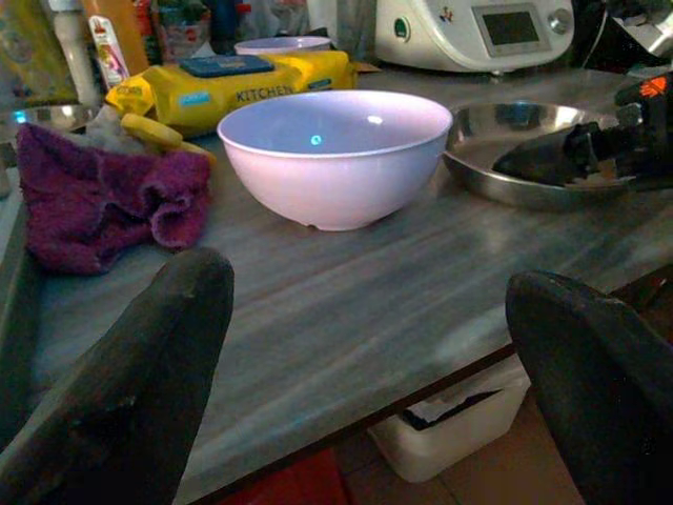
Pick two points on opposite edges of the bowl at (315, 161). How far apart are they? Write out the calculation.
Actual size ≈ 11.3 cm
Opposite edges: (232, 165), (441, 156)
Apparent size = √((441 - 232)² + (165 - 156)²) = 209 px
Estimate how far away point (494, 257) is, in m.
0.22
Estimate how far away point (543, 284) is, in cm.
8.6
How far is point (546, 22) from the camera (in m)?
0.60
